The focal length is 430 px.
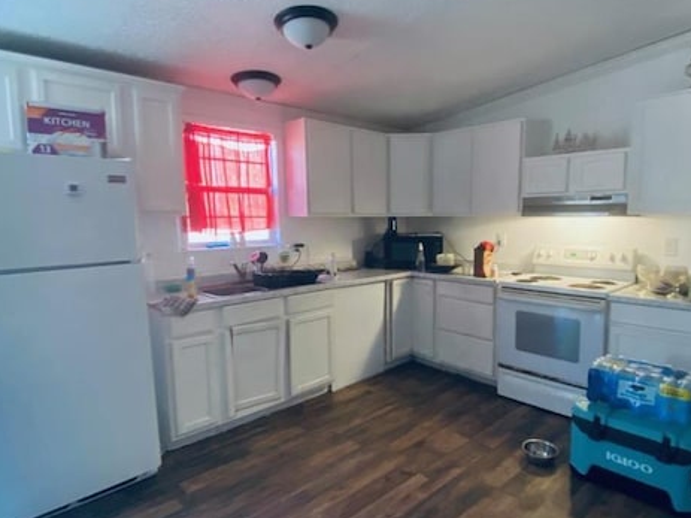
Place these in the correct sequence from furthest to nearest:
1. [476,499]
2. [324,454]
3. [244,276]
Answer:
[244,276] > [324,454] > [476,499]

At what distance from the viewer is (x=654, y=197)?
8.31ft

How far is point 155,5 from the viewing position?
222cm

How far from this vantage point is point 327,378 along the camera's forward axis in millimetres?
3484

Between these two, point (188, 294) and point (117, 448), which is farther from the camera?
point (188, 294)

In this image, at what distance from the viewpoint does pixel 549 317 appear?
291 cm

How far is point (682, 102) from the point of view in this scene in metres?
2.35

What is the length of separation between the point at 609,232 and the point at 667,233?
1.27 ft

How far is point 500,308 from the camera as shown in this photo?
10.7ft

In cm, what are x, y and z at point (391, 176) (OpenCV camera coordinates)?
(47, -79, 416)

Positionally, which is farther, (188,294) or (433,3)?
(188,294)

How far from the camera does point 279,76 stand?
313 cm

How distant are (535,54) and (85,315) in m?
3.24

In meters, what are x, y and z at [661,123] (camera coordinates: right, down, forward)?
(1.96, -0.84, 2.45)

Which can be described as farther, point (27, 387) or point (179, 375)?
point (179, 375)

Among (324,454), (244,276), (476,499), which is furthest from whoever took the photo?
(244,276)

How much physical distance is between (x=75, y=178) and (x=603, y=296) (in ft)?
9.96

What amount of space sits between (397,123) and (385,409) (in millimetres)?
2935

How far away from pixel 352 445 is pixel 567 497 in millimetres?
1265

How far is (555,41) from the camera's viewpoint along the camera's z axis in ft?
9.17

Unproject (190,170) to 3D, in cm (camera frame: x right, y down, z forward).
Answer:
(-111, -64, 333)

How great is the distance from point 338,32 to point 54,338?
2179mm

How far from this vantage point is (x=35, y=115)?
2.52 metres
